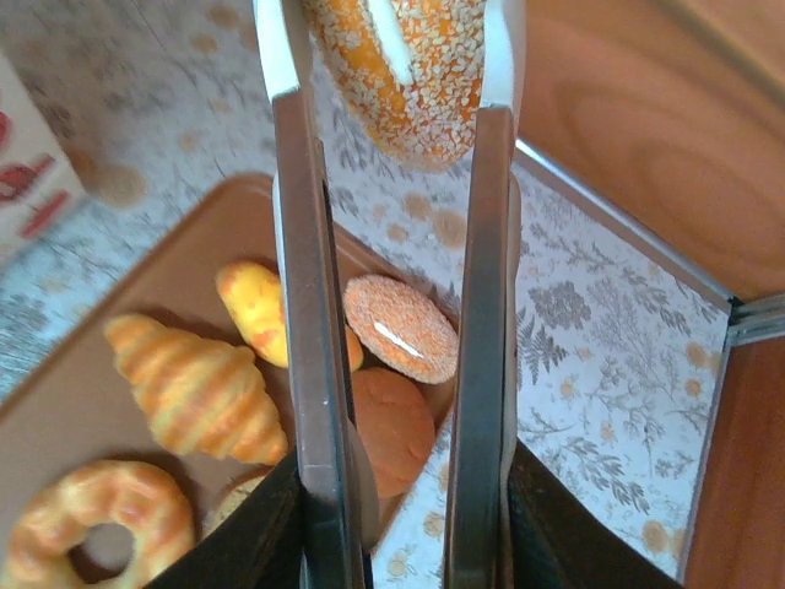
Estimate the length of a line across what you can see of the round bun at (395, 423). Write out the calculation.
True size ≈ 8.7 cm
Endpoints: (377, 368), (414, 481)
Size in the image = √((414 - 377)² + (481 - 368)²) = 119 px
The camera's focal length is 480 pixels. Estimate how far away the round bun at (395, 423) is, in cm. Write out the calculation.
Depth = focal length × true size / size in the image = 480 × 8.7 / 119 = 35.1 cm
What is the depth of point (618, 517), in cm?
44.2
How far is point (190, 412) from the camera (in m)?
0.306
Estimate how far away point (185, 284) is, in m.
0.370
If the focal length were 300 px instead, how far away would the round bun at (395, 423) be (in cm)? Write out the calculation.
Depth = focal length × true size / size in the image = 300 × 8.7 / 119 = 21.9 cm
